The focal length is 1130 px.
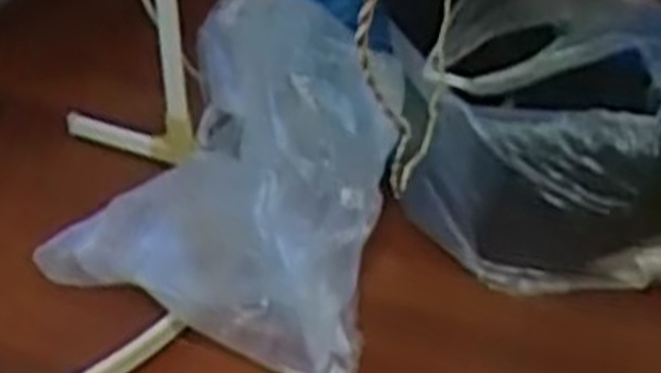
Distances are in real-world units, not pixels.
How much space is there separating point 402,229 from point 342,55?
0.236 m

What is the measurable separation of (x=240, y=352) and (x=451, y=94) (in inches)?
12.76

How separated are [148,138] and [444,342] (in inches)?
17.27

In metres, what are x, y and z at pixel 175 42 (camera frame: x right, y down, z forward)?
(-0.185, -0.171, 1.348)

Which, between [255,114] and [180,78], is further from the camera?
[180,78]

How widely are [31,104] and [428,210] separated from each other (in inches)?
25.88

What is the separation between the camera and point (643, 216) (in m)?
1.010

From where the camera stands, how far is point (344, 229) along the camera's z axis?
1094 millimetres

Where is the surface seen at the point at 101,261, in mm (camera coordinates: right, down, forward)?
(-229, 75, 1132)

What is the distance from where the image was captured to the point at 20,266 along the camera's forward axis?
1.616 m

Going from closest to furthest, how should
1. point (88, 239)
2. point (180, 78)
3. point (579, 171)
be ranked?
point (579, 171)
point (88, 239)
point (180, 78)

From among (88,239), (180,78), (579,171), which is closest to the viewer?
(579,171)

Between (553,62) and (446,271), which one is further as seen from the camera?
(446,271)

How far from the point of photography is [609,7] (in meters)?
1.159

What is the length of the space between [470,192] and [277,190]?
0.638ft

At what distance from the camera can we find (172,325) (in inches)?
44.21

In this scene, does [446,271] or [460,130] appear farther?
[446,271]

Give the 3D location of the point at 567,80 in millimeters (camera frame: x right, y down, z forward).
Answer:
(223, -100, 1066)

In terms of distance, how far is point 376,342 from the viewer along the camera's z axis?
1206mm

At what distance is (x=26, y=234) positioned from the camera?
1607 mm

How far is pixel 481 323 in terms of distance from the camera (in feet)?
3.956

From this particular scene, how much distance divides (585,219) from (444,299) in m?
0.219

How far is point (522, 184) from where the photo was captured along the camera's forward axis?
1.070 m
